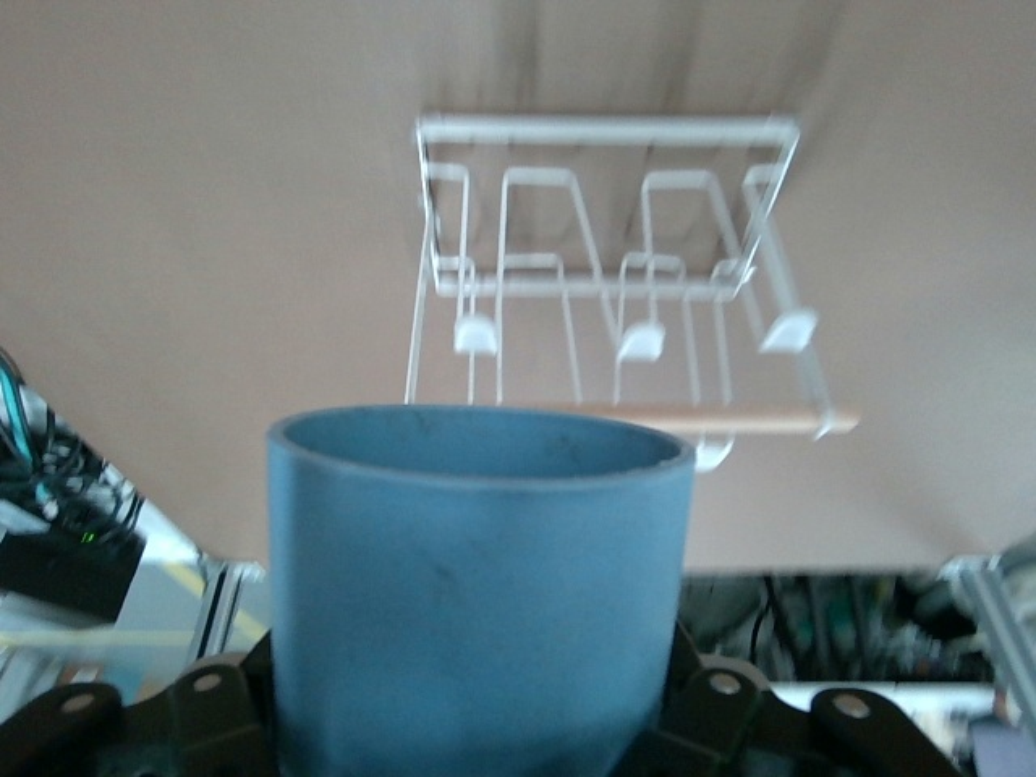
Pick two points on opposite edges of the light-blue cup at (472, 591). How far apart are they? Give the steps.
Real span ≈ 6.4 cm
Endpoints: (274, 591), (677, 591)
Apparent span = 677 - 274 = 403 px
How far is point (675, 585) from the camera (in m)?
0.105
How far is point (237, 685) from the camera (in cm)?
10.8
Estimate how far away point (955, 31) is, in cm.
33.7
